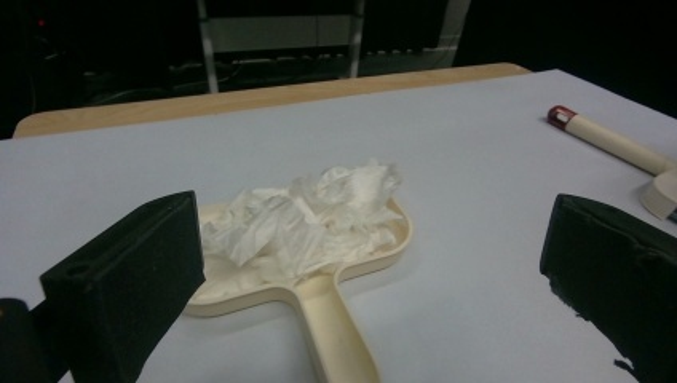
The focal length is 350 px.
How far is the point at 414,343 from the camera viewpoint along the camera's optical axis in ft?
0.66

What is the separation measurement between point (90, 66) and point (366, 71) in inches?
59.83

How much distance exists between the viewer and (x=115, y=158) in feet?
1.03

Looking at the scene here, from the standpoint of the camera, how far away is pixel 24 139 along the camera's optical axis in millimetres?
326

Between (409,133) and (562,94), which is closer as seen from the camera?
(409,133)

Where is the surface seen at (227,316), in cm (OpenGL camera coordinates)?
(-6.6, -7.6, -20.7)

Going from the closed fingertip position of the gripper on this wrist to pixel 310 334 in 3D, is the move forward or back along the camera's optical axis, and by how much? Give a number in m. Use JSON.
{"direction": "forward", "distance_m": 0.077}

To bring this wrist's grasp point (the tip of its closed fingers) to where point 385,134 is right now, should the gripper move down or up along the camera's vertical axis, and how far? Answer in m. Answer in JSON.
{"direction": "up", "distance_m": 0.069}

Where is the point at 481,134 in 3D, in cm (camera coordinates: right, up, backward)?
(17.1, 6.6, -40.8)

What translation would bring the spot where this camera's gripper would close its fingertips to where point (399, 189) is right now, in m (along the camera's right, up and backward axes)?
(0.046, 0.008, -0.201)

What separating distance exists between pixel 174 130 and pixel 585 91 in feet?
2.00

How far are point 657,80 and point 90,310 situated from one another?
1.20 metres

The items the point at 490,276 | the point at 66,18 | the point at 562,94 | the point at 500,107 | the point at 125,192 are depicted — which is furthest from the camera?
the point at 66,18

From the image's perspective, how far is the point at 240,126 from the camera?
37.6cm

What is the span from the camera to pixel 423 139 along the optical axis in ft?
1.27

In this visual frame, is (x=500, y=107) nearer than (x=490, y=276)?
No

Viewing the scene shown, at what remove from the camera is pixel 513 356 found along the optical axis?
0.658 ft

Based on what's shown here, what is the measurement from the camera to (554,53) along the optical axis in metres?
1.11

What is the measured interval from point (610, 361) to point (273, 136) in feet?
1.06

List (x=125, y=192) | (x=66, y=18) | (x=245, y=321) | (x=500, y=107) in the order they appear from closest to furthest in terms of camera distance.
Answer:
(x=245, y=321), (x=125, y=192), (x=500, y=107), (x=66, y=18)

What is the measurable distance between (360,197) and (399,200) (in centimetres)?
6.8

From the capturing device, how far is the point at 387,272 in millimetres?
241

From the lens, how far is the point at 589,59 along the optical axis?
100.9 cm

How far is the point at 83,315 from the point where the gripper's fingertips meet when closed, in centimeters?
7.8

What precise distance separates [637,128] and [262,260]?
0.53 m

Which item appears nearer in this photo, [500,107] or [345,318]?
[345,318]

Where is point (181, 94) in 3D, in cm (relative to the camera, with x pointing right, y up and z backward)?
(-78.8, 48.6, -174.3)
